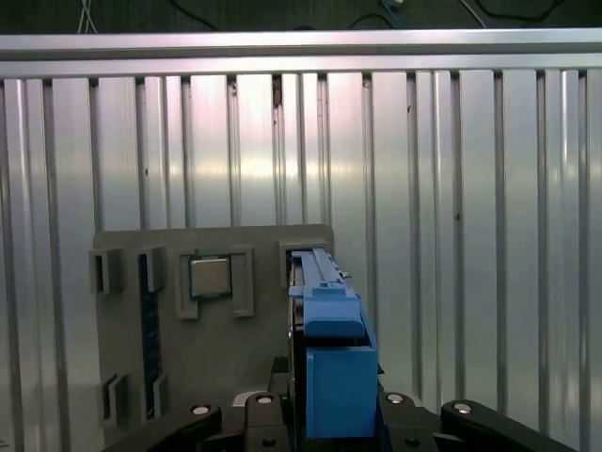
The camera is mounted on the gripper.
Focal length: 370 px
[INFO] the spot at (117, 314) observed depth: 32 cm
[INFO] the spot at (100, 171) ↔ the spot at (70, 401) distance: 21 cm
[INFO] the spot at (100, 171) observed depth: 33 cm
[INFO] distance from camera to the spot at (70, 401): 33 cm
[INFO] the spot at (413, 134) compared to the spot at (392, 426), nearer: The spot at (392, 426)
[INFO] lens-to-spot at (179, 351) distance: 32 cm
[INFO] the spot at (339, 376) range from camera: 11 cm
